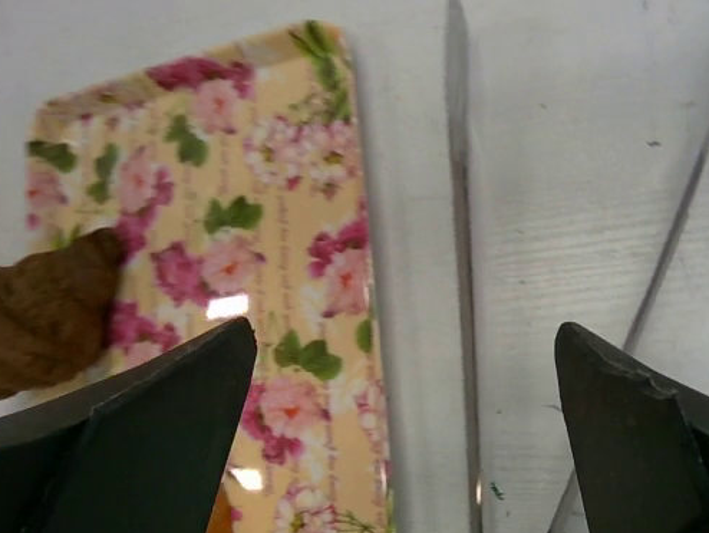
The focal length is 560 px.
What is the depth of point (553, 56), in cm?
26.0
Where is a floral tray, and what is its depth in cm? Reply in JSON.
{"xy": [256, 237], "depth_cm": 29.3}
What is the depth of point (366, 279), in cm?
27.3
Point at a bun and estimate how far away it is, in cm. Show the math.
Pixel: (39, 315)
Edge pixels: (22, 258), (64, 381)
Size in pixels = √((64 - 22)² + (381 - 258)²) = 130 px
Actual size ≈ 6.7 cm
Depth = focal length × actual size / size in pixels = 560 × 6.7 / 130 = 28.9 cm
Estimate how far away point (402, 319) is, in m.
0.269
